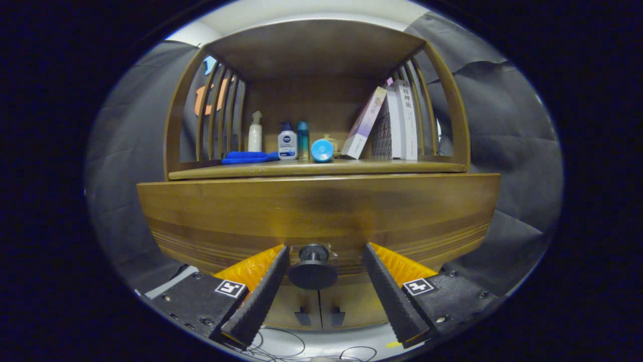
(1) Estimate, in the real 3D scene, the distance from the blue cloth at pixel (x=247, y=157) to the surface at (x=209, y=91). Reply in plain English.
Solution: The blue cloth at pixel (x=247, y=157) and the surface at (x=209, y=91) are 24.4 cm apart.
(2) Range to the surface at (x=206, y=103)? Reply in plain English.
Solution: The surface at (x=206, y=103) sits 24.9 cm from the camera.
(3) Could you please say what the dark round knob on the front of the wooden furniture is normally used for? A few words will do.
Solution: Pulling the drawer open
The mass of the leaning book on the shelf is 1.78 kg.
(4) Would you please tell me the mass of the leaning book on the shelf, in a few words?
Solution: 1.78 kg
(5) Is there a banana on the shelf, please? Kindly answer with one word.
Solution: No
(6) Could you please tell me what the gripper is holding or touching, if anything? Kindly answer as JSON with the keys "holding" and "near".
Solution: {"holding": null, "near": "dark round drawer knob"}
